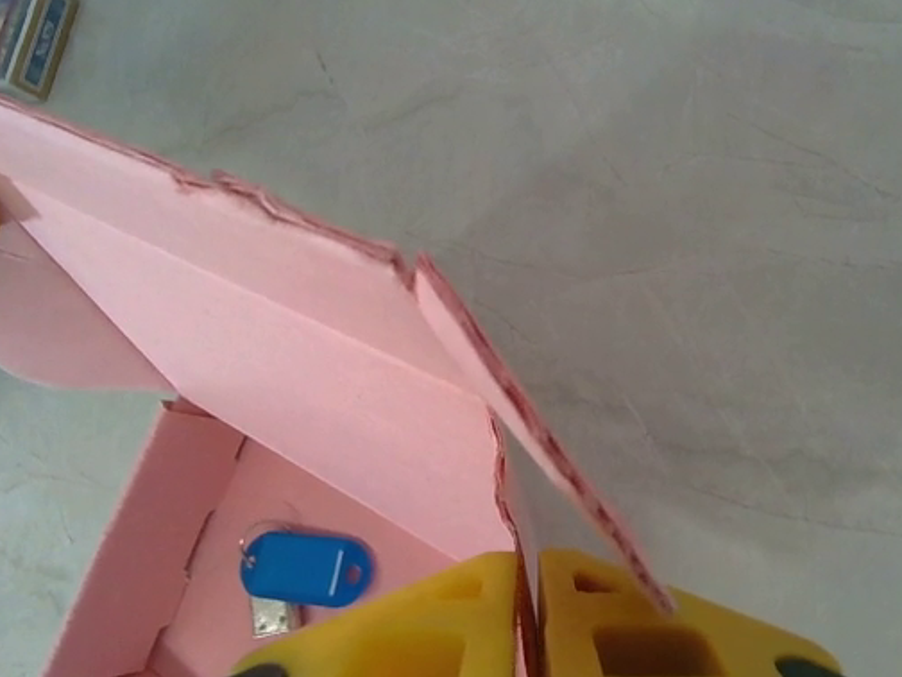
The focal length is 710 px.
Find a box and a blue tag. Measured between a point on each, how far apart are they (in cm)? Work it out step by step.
Box: pixel (13, 22), depth ~ 34.9 cm
Blue tag: pixel (303, 568), depth ~ 23.8 cm
Offset across the image ~ 29.5 cm
Depth offset = 34.9 - 23.8 = 11.1 cm
Total distance = sqrt(offset across the image**2 + depth offset**2) = sqrt(29.5**2 + 11.1**2) = 31.5 cm
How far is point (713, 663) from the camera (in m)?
0.064
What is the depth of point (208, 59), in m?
0.321
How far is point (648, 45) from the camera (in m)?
0.244
